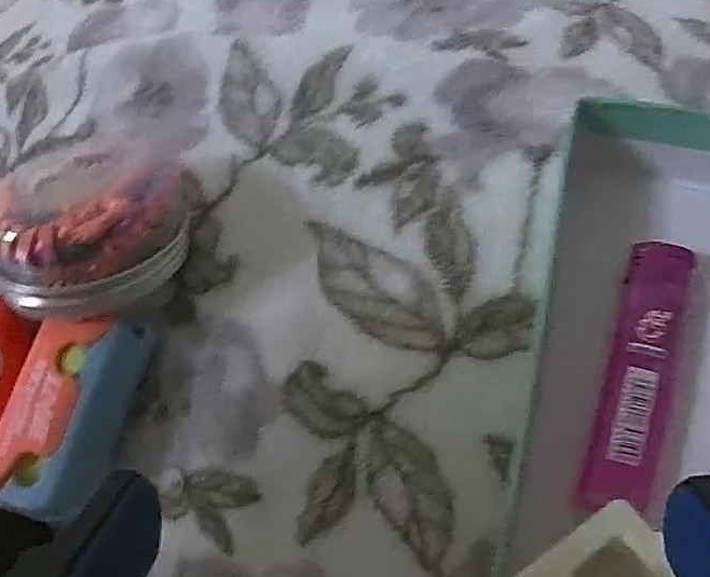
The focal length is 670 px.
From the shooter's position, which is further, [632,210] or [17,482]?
[632,210]

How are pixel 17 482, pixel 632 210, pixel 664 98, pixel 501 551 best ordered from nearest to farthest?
pixel 501 551 < pixel 17 482 < pixel 632 210 < pixel 664 98

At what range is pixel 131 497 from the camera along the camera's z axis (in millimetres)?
93

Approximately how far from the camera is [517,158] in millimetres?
217

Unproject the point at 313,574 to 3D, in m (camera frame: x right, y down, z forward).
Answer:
(-0.012, 0.075, 0.164)

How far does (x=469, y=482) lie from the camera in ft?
0.554

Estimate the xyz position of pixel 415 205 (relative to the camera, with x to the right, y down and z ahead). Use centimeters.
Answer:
(2.0, -2.7, 21.4)

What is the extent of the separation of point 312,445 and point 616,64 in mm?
178

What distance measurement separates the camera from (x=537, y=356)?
0.152 meters

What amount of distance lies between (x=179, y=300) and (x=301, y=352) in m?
0.047

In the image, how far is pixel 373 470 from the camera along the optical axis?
0.175 m

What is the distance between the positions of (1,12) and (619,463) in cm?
40.7

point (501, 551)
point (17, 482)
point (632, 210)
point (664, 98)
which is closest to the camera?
point (501, 551)

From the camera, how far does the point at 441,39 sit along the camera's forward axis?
0.251 m

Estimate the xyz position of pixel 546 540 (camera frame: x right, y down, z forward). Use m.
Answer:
(0.047, 0.064, 0.154)

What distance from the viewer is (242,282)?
8.37 inches

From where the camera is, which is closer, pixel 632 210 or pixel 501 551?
pixel 501 551

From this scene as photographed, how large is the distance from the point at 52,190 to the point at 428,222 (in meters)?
0.122

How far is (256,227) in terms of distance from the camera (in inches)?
8.75

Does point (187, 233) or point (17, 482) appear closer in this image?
point (17, 482)

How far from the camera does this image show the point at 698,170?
0.628ft
